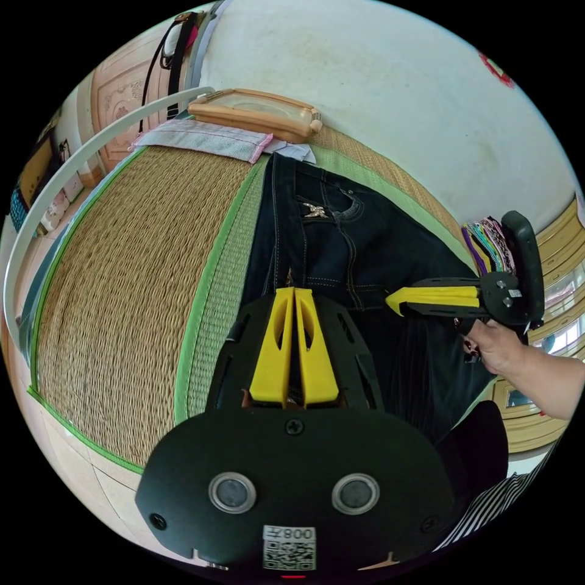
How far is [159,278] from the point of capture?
0.14 m

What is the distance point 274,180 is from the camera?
0.21 meters

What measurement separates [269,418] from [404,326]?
0.772 feet

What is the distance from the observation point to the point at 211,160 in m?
0.21

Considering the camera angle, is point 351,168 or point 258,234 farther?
point 351,168

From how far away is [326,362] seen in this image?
2.91 inches

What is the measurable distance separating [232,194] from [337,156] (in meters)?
0.34

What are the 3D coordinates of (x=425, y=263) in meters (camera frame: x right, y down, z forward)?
(0.268, -0.072, 0.289)

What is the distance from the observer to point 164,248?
15.4 cm

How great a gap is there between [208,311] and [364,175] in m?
0.48

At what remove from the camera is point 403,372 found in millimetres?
192

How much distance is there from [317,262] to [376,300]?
3.65 inches

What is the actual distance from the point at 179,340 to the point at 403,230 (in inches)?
16.41

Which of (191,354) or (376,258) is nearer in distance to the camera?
(191,354)

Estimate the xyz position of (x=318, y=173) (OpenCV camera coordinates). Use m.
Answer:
(0.039, -0.215, 0.248)

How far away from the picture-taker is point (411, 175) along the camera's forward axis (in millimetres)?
575

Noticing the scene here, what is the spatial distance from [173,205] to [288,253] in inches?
6.78

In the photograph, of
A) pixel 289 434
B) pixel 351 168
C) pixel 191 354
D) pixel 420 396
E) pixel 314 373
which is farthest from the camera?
pixel 351 168

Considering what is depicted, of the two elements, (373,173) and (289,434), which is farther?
(373,173)

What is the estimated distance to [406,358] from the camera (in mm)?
201

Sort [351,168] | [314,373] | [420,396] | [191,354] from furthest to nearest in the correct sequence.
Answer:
[351,168] > [420,396] > [191,354] > [314,373]

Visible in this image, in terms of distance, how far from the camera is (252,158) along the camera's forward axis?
0.23 metres

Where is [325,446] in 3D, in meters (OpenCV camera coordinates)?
(0.010, 0.047, 0.041)
